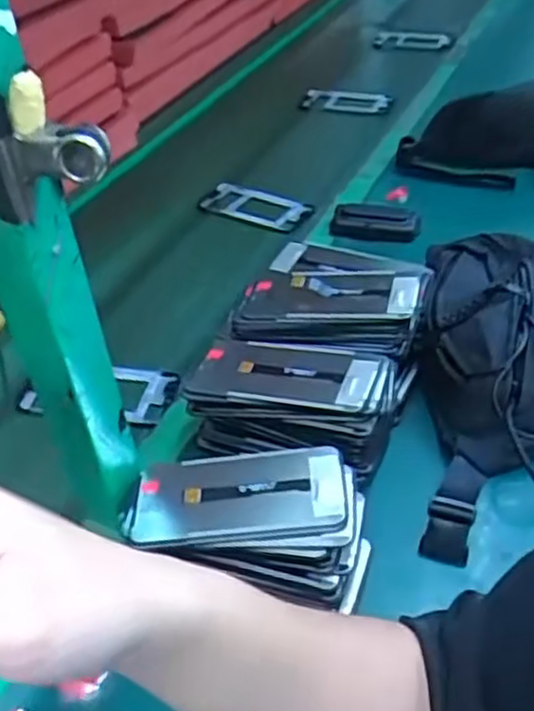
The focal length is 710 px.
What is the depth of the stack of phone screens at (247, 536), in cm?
53.7
